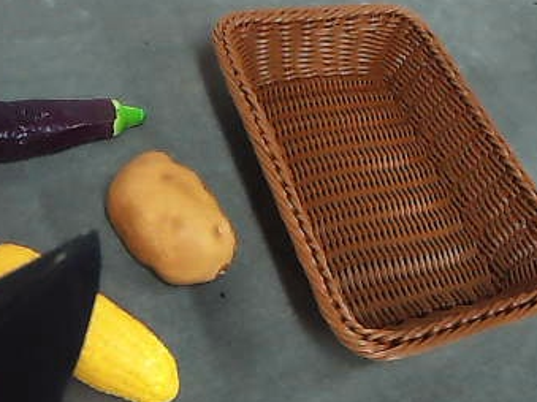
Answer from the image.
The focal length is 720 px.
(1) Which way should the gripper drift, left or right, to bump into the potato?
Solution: left
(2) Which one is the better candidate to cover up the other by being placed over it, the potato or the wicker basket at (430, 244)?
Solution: the wicker basket
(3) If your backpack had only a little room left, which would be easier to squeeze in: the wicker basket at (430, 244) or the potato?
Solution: the potato
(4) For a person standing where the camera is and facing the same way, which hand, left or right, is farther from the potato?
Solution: right
